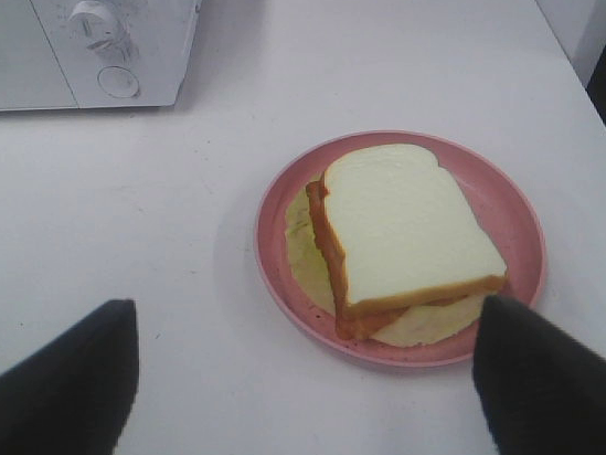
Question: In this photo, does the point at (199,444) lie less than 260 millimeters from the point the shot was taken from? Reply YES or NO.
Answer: NO

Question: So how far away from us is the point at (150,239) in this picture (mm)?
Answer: About 446 millimeters

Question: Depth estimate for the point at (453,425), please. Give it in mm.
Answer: About 350 millimeters

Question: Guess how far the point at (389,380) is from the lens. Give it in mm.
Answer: About 368 millimeters

